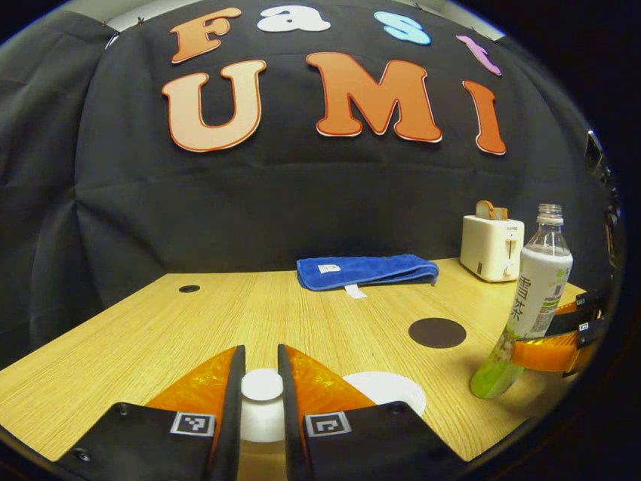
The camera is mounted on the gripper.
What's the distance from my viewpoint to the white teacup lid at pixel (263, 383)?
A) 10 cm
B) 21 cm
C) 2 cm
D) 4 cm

A

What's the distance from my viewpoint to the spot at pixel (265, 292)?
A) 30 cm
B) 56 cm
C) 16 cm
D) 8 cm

B

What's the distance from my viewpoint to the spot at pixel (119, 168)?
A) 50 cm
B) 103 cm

A

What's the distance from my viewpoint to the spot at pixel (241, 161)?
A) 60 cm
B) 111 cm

A

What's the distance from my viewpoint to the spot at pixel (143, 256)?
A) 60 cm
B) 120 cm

A

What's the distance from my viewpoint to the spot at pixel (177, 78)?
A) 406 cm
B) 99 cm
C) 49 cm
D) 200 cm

C

